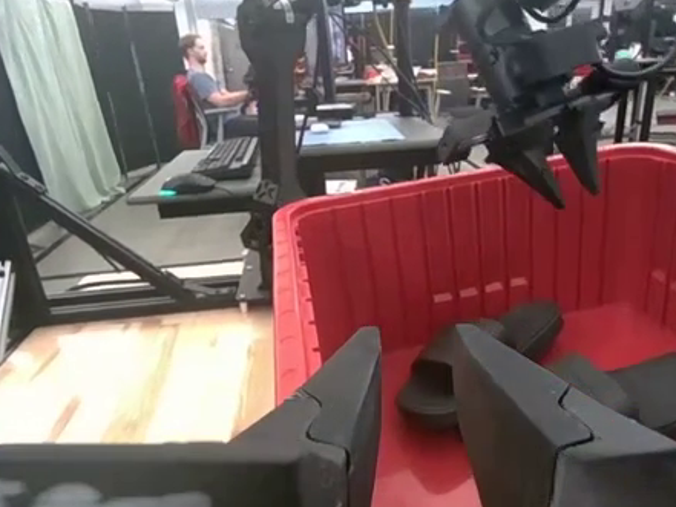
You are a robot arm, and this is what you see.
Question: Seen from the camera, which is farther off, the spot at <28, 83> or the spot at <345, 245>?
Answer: spot at <28, 83>

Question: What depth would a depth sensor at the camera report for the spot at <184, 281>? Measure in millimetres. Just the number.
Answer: 811

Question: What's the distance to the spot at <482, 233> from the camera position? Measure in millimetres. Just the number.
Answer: 560

